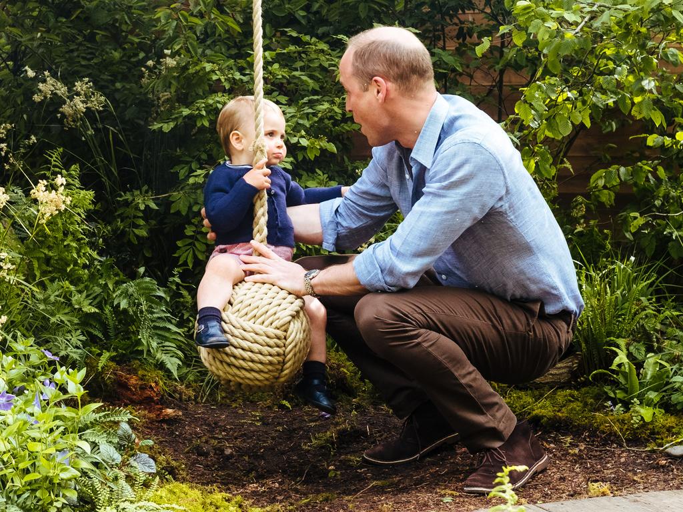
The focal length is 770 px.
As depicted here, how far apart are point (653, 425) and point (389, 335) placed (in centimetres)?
127

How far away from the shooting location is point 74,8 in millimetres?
4789

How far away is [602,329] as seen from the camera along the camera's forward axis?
3555 millimetres

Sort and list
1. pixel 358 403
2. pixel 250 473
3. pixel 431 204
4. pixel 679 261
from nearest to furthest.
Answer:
pixel 431 204 → pixel 250 473 → pixel 358 403 → pixel 679 261

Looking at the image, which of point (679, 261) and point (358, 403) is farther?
point (679, 261)

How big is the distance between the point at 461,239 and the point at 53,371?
1937mm

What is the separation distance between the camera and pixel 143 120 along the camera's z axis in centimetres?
480

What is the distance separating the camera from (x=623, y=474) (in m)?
2.74

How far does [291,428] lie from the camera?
3.53 m

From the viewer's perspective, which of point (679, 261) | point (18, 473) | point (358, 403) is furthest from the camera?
point (679, 261)

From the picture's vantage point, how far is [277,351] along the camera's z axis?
2.61 meters

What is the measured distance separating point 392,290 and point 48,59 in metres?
3.26

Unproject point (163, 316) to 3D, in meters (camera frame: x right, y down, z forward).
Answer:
(-0.89, 0.30, 3.86)

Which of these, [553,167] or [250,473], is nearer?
[250,473]

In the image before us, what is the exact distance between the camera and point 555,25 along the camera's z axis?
125 inches

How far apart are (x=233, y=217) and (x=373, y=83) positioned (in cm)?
75

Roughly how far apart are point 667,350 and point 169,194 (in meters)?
2.71

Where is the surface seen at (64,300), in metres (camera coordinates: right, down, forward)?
(-1.27, 0.20, 3.52)

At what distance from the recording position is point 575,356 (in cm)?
371

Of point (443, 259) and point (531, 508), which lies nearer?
point (531, 508)

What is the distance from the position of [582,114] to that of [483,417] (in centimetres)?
184

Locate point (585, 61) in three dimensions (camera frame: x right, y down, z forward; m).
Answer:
(1.34, -1.07, 4.22)

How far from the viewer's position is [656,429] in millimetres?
3039
